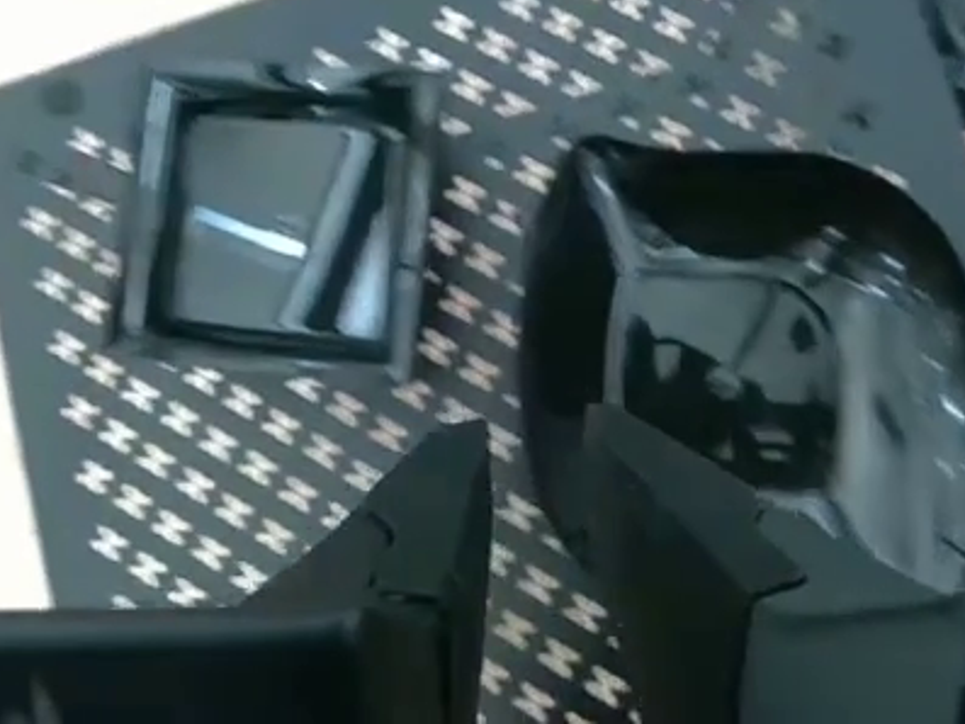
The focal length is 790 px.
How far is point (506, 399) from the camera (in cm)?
17.7
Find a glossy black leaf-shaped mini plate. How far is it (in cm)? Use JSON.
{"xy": [747, 307], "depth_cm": 15.6}
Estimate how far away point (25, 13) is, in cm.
37.2
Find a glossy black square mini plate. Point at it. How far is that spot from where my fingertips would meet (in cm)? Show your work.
Where the fingertips would meet: at (526, 431), depth ≈ 11.0 cm
Glossy black square mini plate: at (288, 154), depth ≈ 16.5 cm
Forward = object depth - fingertip depth = 16.5 - 11.0 = 5.5 cm
Right of the fingertips ≈ -4.5 cm
Down from the fingertips ≈ -4.8 cm
Distance = sqrt(forward^2 + right^2 + down^2) = sqrt(5.5^2 + (-4.5)^2 + (-4.8)^2) = 8.6 cm
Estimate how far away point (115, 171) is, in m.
0.19
